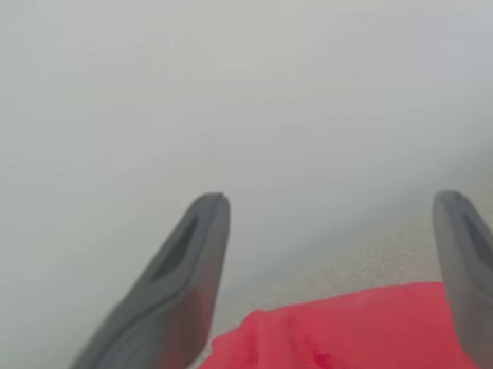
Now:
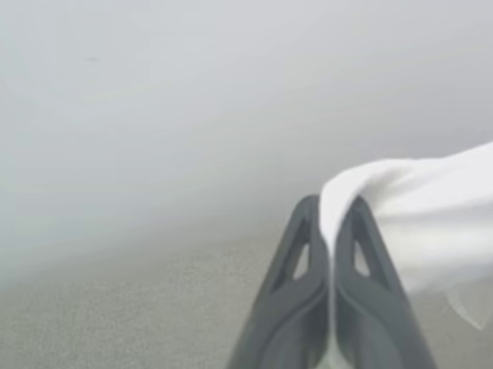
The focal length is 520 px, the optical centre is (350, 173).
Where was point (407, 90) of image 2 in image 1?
[389, 77]
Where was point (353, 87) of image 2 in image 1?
[308, 85]
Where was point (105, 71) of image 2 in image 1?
out of view
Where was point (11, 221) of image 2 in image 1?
out of view
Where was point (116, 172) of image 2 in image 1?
out of view
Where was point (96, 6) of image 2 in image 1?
out of view
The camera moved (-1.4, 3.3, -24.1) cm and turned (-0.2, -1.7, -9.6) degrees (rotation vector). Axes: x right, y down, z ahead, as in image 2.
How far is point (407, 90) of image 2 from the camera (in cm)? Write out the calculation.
Same point in image 1: (389, 77)
Lens distortion: small
Without the rotation = (389, 77) rotated by (0.2, 1.7, 9.6) degrees = (420, 84)
Disparity in x = 420 − 407 = 13 px
Pixels from centre = 420 − 350 = 70 px
Depth = (focal length × move right − pixels from centre × move ahead) ÷ disparity = (520 × (-1.4) − 70 × (-24.1)) ÷ 13 = (-728 − (-1687)) ÷ 13 = 959 ÷ 13 = 73.8 cm
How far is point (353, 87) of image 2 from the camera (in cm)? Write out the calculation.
Same point in image 1: (308, 85)
Lens distortion: small
Without the rotation = (308, 85) rotated by (0.2, 1.7, 9.6) degrees = (339, 79)
Disparity in x = 339 − 353 = -14 px
Pixels from centre = 339 − 350 = -11 px
Depth = (focal length × move right − pixels from centre × move ahead) ÷ disparity = (520 × (-1.4) − (-11) × (-24.1)) ÷ (-14) = (-728 − 265.1) ÷ (-14) = -993.1 ÷ (-14) = 70.9 cm
